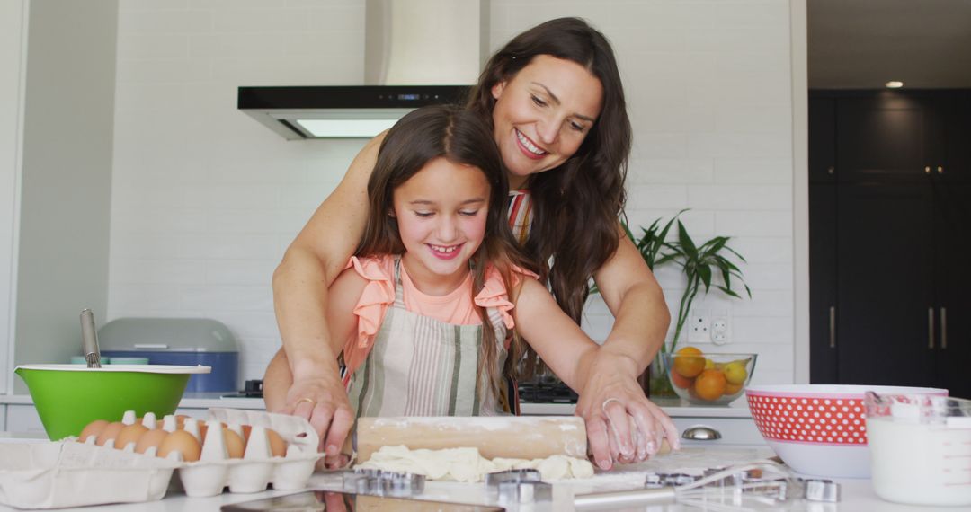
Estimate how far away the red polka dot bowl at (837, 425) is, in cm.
104.1
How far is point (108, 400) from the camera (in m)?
1.142
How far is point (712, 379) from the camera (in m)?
2.734
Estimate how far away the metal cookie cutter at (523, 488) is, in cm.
82.9
